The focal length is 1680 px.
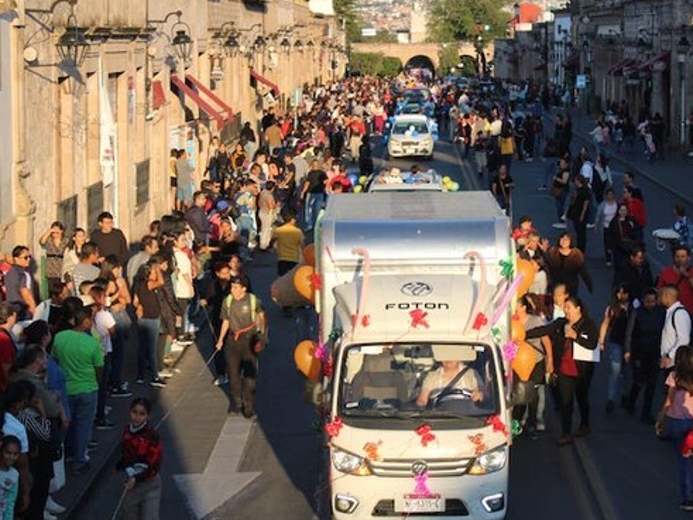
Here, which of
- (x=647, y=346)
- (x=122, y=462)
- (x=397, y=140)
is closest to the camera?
(x=122, y=462)

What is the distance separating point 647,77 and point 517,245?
45.8 meters

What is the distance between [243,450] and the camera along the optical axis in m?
16.9

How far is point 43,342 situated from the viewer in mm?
14677

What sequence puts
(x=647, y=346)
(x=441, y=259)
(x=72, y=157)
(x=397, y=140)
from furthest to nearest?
(x=397, y=140) > (x=72, y=157) > (x=647, y=346) > (x=441, y=259)

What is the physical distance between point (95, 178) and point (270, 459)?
47.4 ft

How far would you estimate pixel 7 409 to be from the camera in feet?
41.5

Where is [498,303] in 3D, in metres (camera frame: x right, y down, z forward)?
(1.27, 0.36, 13.98)

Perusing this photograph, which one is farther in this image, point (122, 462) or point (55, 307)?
point (55, 307)

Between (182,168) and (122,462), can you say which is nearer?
(122,462)

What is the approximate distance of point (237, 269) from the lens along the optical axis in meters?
19.5

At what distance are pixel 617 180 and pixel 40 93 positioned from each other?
84.5 ft

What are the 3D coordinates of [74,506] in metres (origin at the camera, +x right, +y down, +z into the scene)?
(-2.33, 2.11, 14.48)

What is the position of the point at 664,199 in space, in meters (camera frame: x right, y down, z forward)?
(8.19, -1.55, 43.22)

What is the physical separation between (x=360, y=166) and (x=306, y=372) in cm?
2840

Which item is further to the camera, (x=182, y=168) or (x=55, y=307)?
(x=182, y=168)

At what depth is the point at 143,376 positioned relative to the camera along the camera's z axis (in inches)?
799

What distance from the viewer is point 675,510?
14339 millimetres

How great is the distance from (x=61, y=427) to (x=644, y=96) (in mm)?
55256

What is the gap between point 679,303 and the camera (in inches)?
696

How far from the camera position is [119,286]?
18.8 metres

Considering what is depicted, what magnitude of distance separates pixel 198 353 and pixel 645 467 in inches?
321

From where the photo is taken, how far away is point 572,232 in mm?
34504
